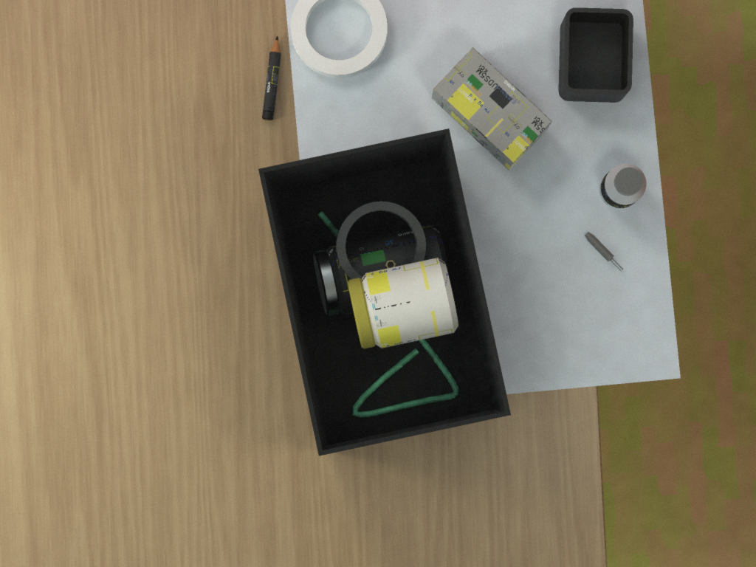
the bottle at (622, 186) to the jar at (403, 304) straight line	1.0 feet
real distance the marker at (272, 82) to the point at (404, 562)	1.8 feet
d(the point at (154, 245), the point at (452, 232))	1.1 feet
